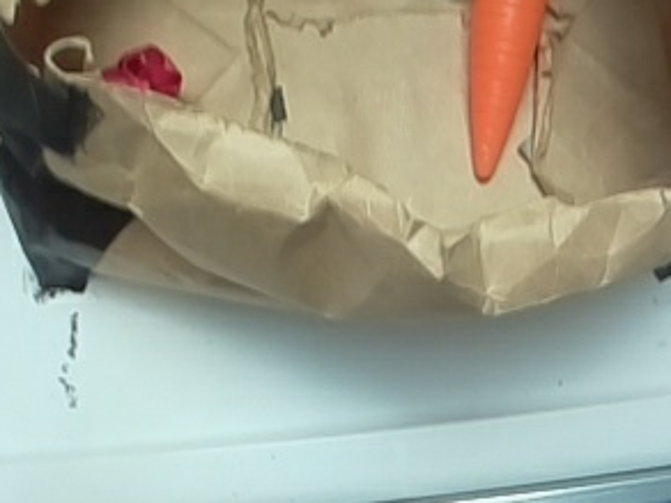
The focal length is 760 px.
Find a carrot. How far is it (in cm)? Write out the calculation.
Location: (506, 33)
Edge pixels: (475, 3), (546, 10)
Apparent size = sqrt((546 - 475)^2 + (10 - 3)^2) = 71 px
True size ≈ 2.5 cm
Depth = focal length * true size / apparent size = 760 * 2.5 / 71 = 26.8 cm
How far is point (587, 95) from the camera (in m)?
0.275
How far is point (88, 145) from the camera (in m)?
0.176
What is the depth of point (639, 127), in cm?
27.2
